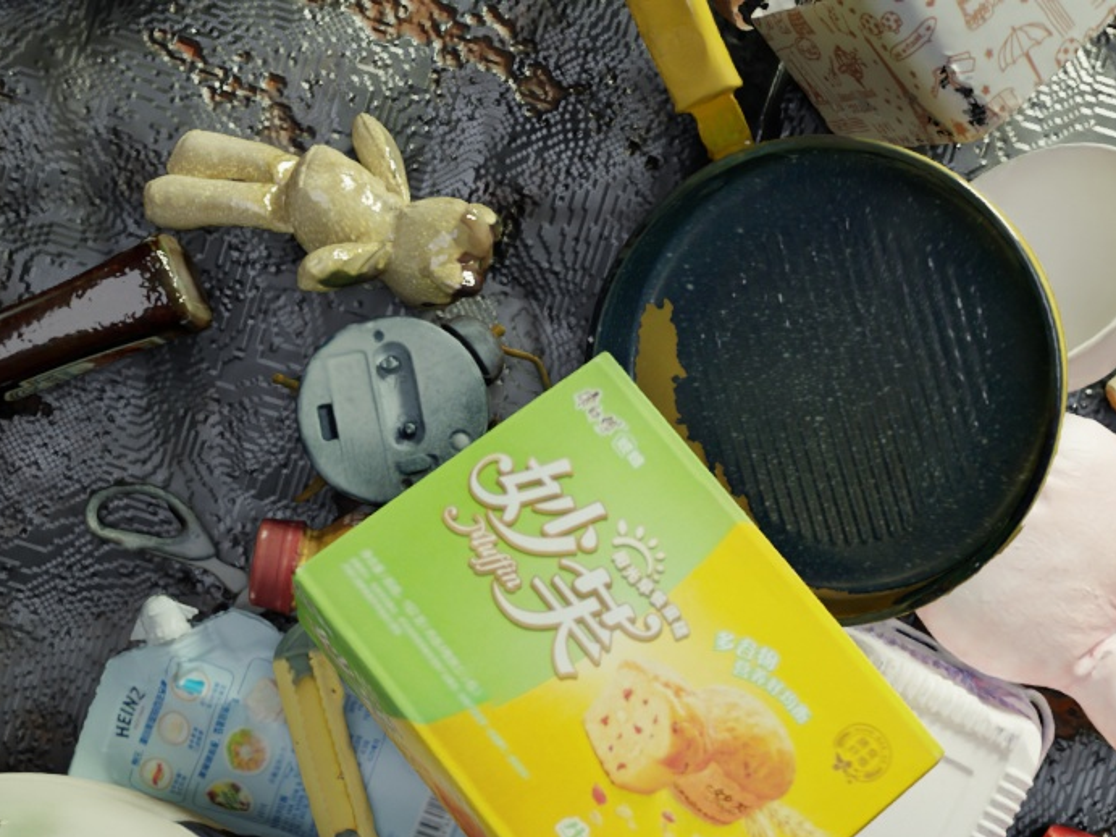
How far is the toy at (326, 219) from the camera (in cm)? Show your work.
Edges: (179, 137), (486, 273)
Actual size: about 14.7 cm
Apparent size = sqrt((486 - 179)^2 + (273 - 137)^2) = 336 px
Focal length: about 1480 px
Depth = focal length * actual size / apparent size = 1480 * 14.7 / 336 = 64.8 cm
